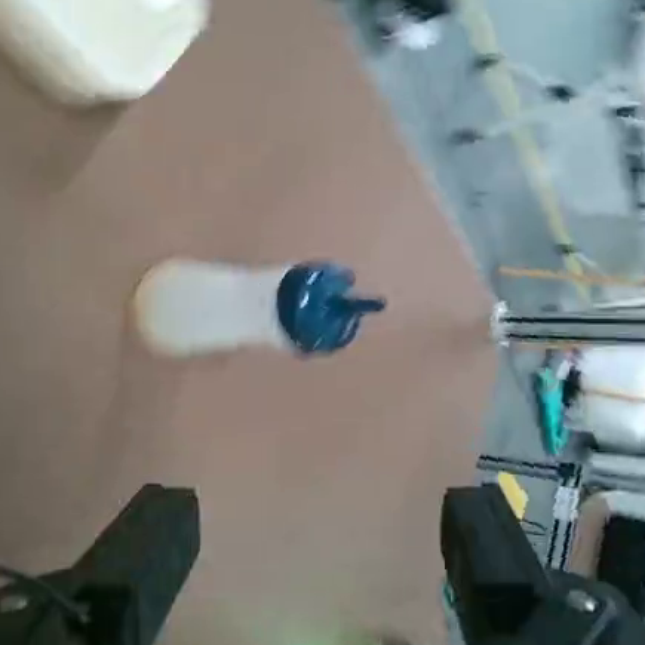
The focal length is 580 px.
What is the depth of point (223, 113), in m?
0.497
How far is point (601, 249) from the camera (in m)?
3.324
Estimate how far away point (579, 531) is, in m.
1.388
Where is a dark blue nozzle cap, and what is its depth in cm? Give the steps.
Pixel: (318, 312)
Edges: (287, 271), (353, 337)
Size in the image = sqrt((353 - 287)^2 + (337 - 271)^2) = 93 px
Real size: about 6.0 cm
Depth = focal length * real size / size in the image = 580 * 6.0 / 93 = 37.4 cm
